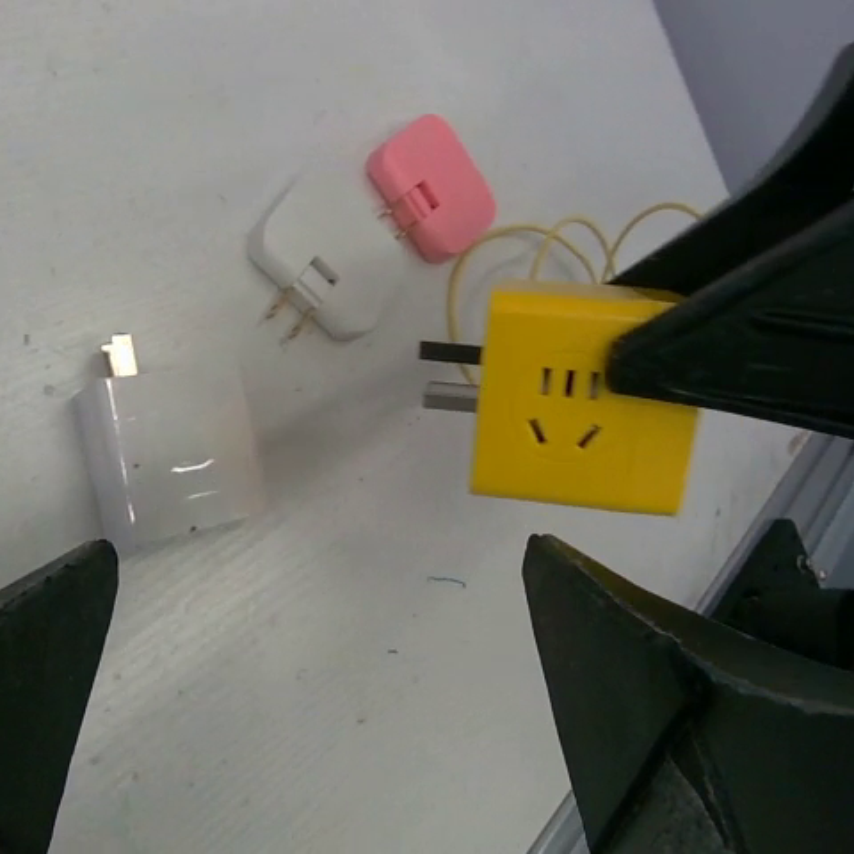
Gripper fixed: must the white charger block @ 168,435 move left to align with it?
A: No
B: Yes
A

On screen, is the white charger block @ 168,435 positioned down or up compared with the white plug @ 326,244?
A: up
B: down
B

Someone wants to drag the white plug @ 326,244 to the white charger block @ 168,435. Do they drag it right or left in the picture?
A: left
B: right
A

